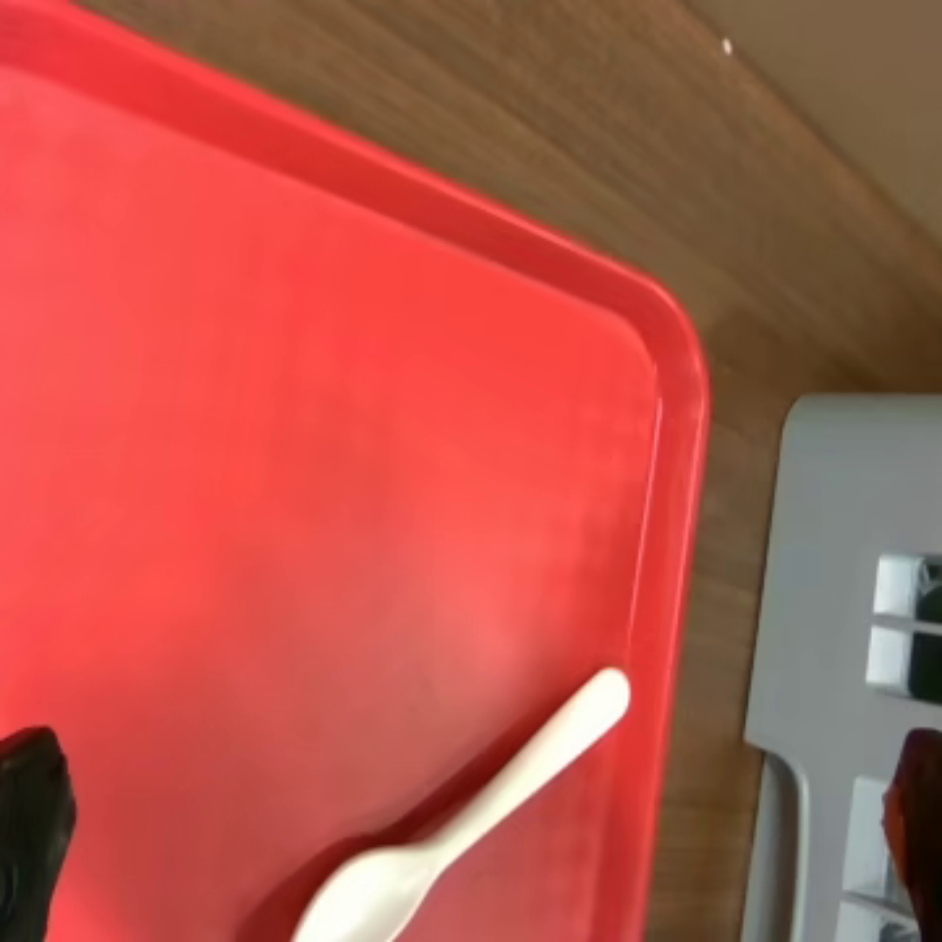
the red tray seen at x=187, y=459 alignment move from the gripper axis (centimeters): 8.1 left, 2.5 down
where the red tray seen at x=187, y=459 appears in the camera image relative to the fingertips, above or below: above
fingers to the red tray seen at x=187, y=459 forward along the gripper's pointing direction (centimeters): 13.6
